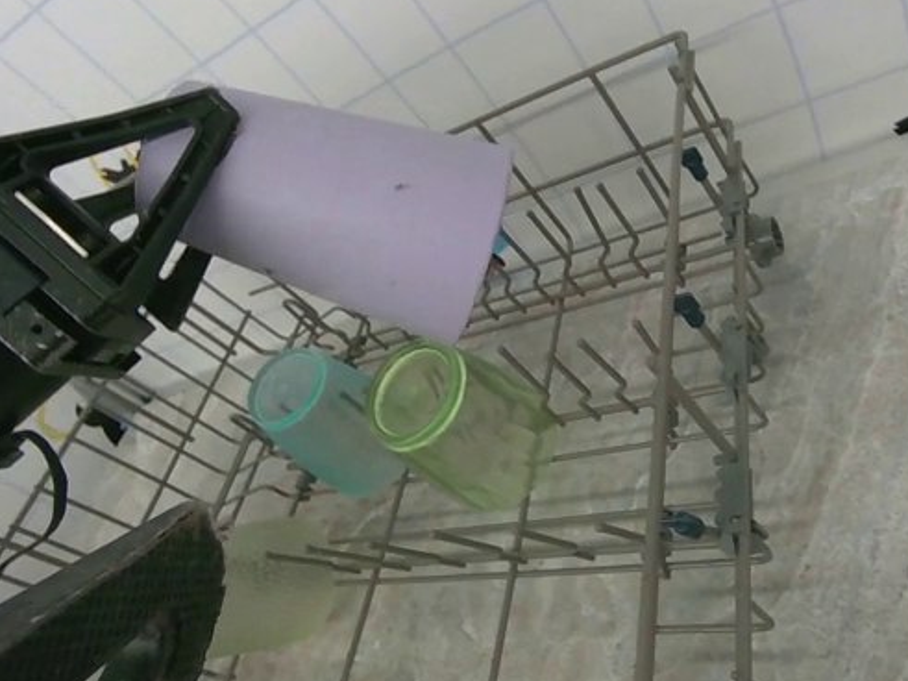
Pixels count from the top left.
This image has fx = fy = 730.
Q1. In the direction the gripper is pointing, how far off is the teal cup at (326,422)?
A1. 28.2 centimeters or so.

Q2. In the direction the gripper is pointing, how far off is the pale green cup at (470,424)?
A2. 23.8 centimeters or so.

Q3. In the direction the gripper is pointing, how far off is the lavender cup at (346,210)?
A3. 17.4 centimeters or so.

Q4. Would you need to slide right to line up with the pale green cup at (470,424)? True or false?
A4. False

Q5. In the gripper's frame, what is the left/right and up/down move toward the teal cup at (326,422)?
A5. Move the gripper 14.3 centimeters left and 19.7 centimeters down.

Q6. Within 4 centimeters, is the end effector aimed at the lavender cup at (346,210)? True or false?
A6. False

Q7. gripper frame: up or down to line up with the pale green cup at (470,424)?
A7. It's down.

